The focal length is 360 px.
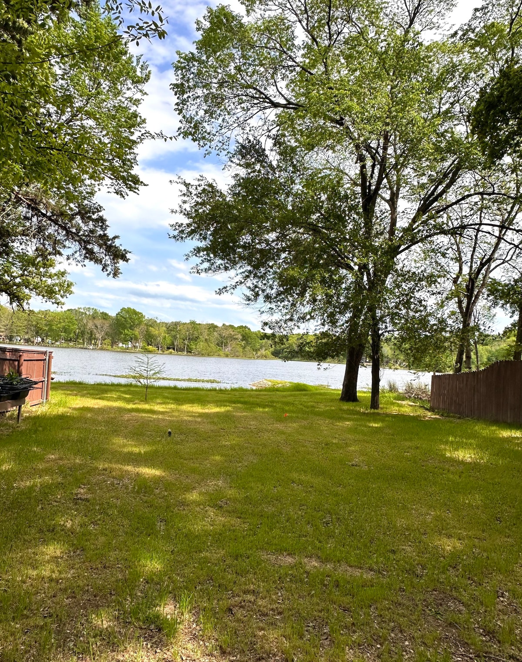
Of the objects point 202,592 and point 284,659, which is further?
point 202,592

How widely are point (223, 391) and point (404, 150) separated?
12218 mm

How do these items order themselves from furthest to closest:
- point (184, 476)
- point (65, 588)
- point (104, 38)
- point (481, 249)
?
point (481, 249)
point (104, 38)
point (184, 476)
point (65, 588)

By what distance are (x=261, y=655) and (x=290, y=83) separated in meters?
15.1

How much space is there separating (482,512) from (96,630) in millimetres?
4268

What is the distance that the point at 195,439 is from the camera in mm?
7148

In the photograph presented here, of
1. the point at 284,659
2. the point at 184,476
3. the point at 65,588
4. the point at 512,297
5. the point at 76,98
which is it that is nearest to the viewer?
the point at 284,659

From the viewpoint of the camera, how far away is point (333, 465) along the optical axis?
6004mm

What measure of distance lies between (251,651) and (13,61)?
5.34 meters

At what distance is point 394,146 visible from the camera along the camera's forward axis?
1207cm

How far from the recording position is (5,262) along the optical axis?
1373cm

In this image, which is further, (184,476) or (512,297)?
(512,297)

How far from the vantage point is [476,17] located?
36.8 ft

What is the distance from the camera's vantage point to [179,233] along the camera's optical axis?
539 inches

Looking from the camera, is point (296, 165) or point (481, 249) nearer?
point (296, 165)

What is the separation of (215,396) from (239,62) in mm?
12284

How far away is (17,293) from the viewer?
14.1m

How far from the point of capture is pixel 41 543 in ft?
10.4

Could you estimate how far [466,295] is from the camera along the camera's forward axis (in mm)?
16625

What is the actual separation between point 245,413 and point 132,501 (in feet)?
21.4

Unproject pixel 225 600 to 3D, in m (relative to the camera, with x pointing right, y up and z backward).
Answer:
(-0.26, -1.94, -2.59)

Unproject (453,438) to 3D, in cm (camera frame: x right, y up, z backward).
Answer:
(431, -241, -806)

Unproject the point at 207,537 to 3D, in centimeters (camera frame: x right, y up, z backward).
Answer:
(-51, -199, -346)
